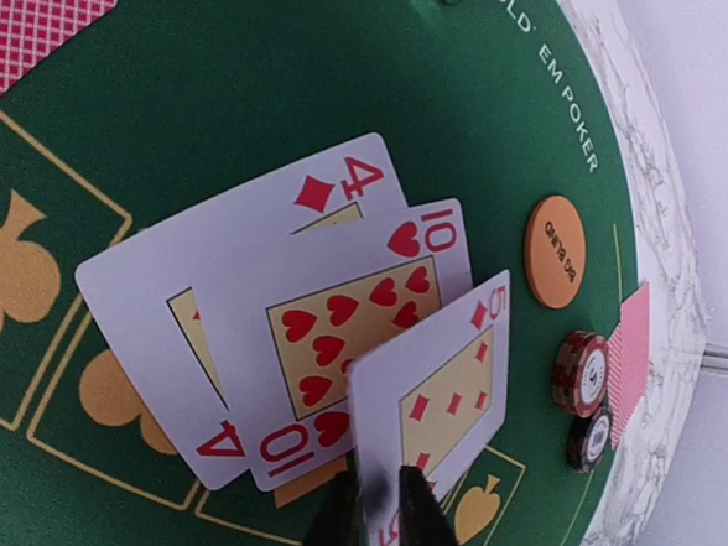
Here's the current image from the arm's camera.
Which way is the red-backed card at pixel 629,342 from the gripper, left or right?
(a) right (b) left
a

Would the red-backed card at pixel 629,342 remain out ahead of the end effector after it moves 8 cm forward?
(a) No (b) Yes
b

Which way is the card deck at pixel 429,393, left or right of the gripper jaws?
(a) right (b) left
a

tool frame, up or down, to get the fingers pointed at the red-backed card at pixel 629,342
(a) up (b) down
b

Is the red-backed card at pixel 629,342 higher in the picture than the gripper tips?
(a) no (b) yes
b

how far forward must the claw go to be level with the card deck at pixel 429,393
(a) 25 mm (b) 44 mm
a

